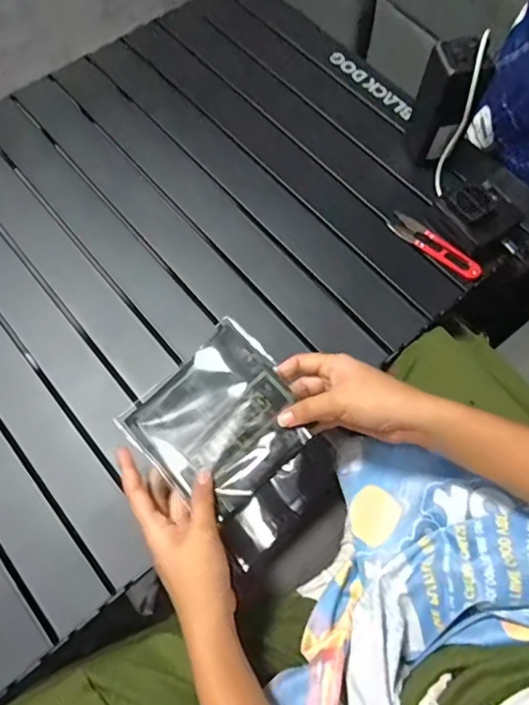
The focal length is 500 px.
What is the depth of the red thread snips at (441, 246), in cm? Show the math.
Edges: (393, 218), (480, 277)
Actual size ≈ 12.2 cm
Size in the image = √((480 − 393)² + (277 − 218)²) = 105 px
Distance from the camera = focal length × actual size ÷ size in the image = 500 × 12.2 ÷ 105 = 58.1 cm
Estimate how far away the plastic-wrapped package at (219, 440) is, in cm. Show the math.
Edges: (175, 372), (302, 518)
Actual size ≈ 17.1 cm
Size in the image = √((302 − 175)² + (518 − 372)²) = 194 px
Distance from the camera = focal length × actual size ÷ size in the image = 500 × 17.1 ÷ 194 = 44.1 cm
